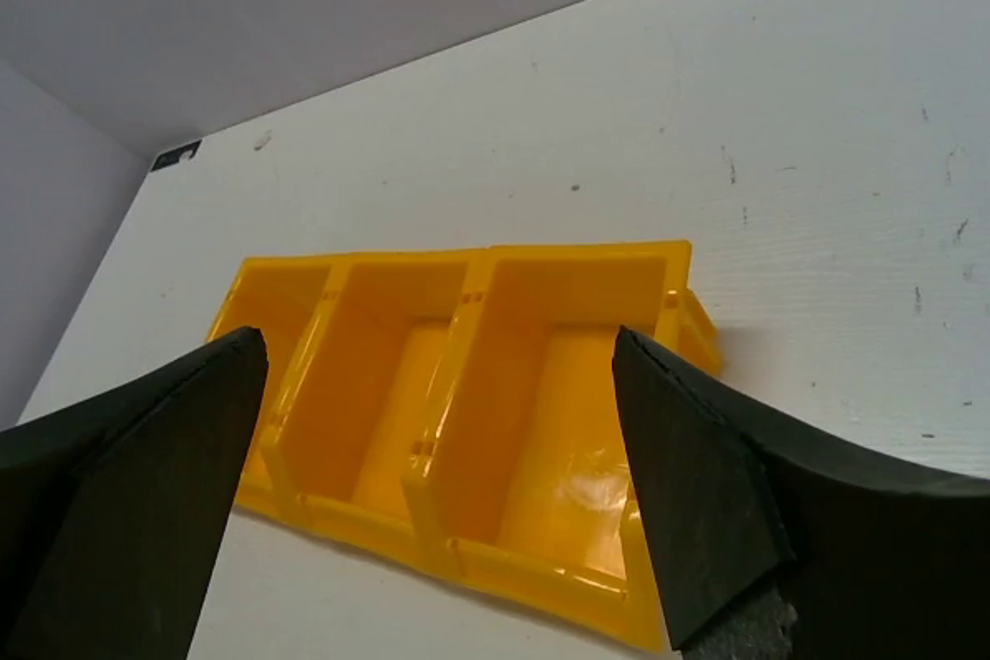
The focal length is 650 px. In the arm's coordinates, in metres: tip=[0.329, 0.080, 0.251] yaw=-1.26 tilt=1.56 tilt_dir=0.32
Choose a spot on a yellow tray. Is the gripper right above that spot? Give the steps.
Yellow tray: at (438, 431)
Spot straight below the gripper: (714, 571)
Error right in the image ≈ -0.105 m
Error up in the image ≈ 0.064 m
Image right, in the arm's axes = (cos(yaw), sin(yaw)) = (cos(-1.26), sin(-1.26)) = (0.306, -0.952)
Image up, in the arm's axes = (-sin(yaw), cos(yaw)) = (0.952, 0.306)
Move = error right · image right + error up · image up = -0.105 · (0.306, -0.952) + 0.064 · (0.952, 0.306) = (0.029, 0.120) m
New position = tip + move = (0.329, 0.080) + (0.029, 0.120) = (0.358, 0.200) m
Distance to move = √(0.029² + 0.120²) = 0.123 m
Lined up (within 0.02 m)? 0.123 ≥ 0.02, so no
